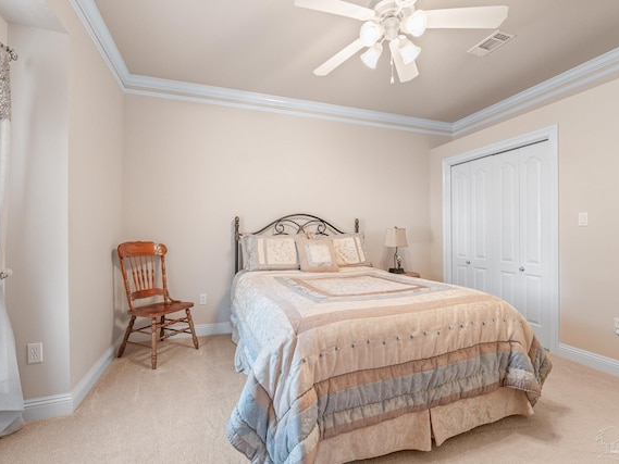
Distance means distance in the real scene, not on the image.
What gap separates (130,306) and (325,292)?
185 centimetres

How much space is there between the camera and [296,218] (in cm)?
366

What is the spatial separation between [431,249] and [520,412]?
2781 millimetres

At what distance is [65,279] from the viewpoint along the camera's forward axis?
5.98 ft

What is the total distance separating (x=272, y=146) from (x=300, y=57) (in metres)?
1.08

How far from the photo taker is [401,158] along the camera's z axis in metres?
4.22

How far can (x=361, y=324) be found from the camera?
1443 millimetres

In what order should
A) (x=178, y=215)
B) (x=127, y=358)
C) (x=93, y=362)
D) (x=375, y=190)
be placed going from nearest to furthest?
(x=93, y=362) < (x=127, y=358) < (x=178, y=215) < (x=375, y=190)

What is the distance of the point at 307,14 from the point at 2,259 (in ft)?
8.09

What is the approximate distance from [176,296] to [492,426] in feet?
9.55

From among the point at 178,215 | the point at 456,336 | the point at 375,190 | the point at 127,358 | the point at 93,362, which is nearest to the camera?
the point at 456,336

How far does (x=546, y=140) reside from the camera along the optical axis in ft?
9.59

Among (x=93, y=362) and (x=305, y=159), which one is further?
(x=305, y=159)

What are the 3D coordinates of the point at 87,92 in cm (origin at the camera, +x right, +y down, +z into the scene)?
(-159, -100, 214)

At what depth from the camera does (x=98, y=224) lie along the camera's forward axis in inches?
92.8

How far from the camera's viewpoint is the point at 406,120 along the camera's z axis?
13.7ft

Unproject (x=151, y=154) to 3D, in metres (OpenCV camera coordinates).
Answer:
(-1.65, -0.81, 3.14)

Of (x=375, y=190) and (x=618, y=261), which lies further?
(x=375, y=190)

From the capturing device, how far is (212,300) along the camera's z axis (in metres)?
3.31

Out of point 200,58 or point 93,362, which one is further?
point 200,58

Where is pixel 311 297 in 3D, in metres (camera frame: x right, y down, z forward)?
(0.01, 0.40, 1.82)

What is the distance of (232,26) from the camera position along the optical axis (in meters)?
2.33

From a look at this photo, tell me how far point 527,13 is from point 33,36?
329cm
